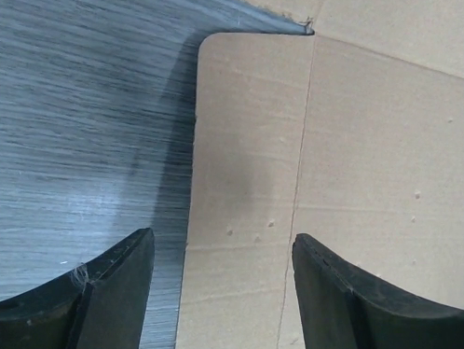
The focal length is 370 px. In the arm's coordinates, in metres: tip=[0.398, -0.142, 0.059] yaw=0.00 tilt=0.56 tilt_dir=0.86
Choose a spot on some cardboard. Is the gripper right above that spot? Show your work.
Cardboard: pixel (366, 134)
Going straight down, the gripper lands at: (190, 193)
Error right in the picture ~ 0.105 m
Error up in the picture ~ 0.019 m
Picture right, in the arm's axes = (cos(yaw), sin(yaw)) = (cos(0.00), sin(0.00)) = (1.000, 0.000)
Picture up, in the arm's axes = (-sin(yaw), cos(yaw)) = (0.000, 1.000)
Move = error right * picture right + error up * picture up = 0.105 * (1.000, 0.000) + 0.019 * (0.000, 1.000) = (0.105, 0.019) m
Target = tip + move = (0.398, -0.142) + (0.105, 0.019) = (0.503, -0.123) m
Distance to move = sqrt(0.105**2 + 0.019**2) = 0.107 m
Lined up (within 0.02 m)? 0.107 >= 0.02, so no
